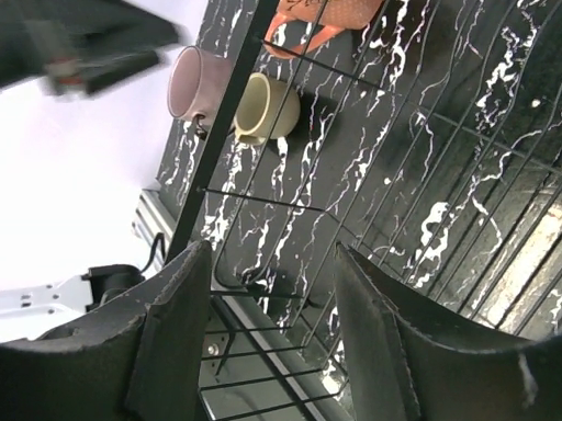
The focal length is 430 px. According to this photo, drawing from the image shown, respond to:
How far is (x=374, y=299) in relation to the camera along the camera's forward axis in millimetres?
93

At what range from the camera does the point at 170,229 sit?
695mm

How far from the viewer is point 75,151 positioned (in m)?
0.718

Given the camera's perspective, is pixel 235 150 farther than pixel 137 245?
No

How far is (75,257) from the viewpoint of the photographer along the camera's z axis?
81.3 centimetres

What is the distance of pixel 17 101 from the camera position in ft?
2.095

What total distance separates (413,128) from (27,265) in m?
0.728

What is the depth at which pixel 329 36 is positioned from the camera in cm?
41.4

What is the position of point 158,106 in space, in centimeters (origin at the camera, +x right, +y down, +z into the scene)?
(-21.6, -18.3, 75.0)

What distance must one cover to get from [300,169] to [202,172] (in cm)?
16.4

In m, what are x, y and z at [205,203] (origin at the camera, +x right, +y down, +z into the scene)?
(-0.108, -0.011, 0.619)

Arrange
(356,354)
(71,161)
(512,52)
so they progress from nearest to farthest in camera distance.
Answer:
(356,354)
(512,52)
(71,161)

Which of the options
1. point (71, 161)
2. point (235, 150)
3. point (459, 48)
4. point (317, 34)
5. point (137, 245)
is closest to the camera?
point (459, 48)

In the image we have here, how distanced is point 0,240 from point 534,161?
0.791 meters

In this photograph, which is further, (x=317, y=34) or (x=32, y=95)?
(x=32, y=95)

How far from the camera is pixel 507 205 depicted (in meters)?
0.290

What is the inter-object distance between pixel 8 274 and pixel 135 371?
0.840 m

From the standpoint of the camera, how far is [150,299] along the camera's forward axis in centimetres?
9.3

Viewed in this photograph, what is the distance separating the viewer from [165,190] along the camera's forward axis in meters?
0.738

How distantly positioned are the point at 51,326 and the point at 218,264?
0.678 ft

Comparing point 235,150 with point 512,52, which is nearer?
point 512,52

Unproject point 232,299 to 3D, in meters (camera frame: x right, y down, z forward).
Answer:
(-0.061, 0.110, 0.536)

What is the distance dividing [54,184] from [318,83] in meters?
0.518
